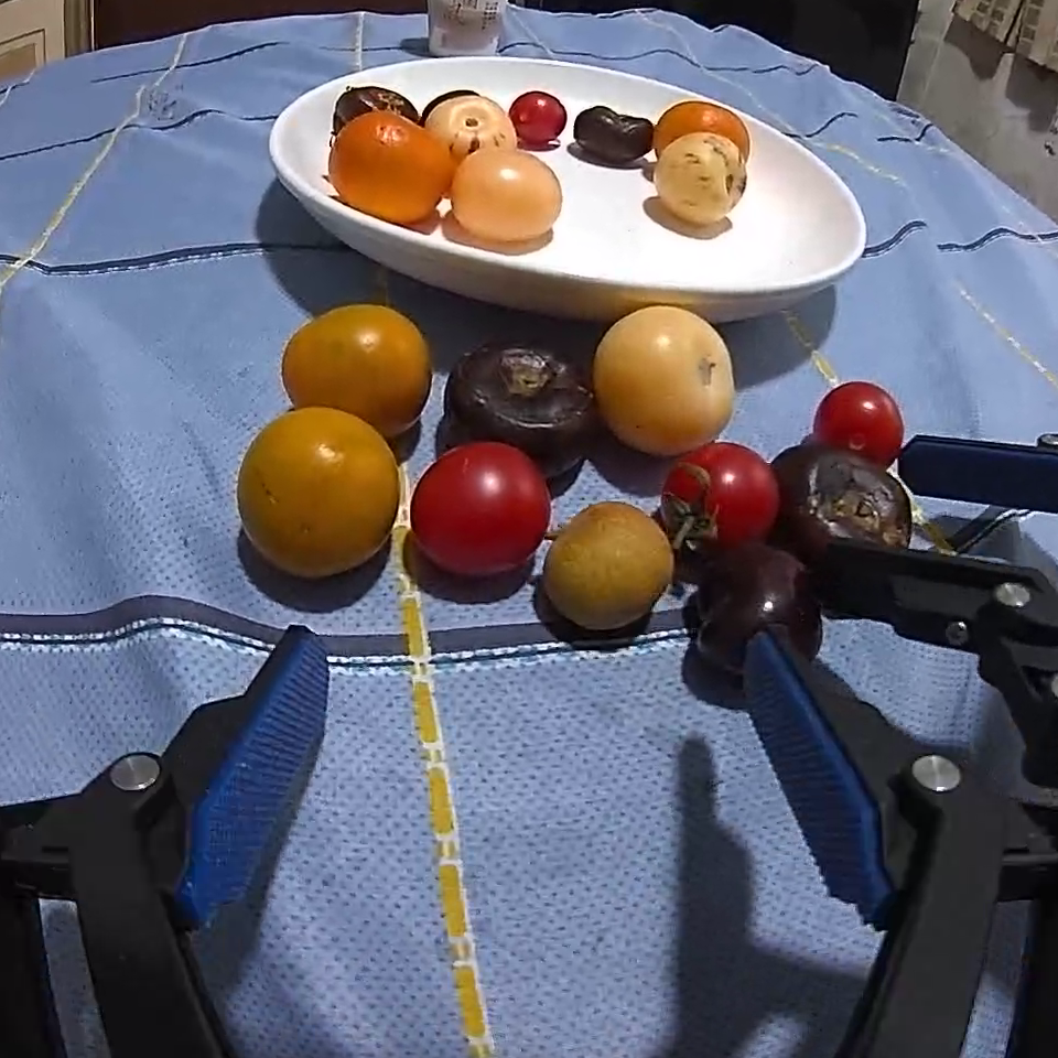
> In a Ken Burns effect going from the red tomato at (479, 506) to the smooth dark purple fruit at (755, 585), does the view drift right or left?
right
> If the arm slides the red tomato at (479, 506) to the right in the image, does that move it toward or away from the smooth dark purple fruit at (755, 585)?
toward
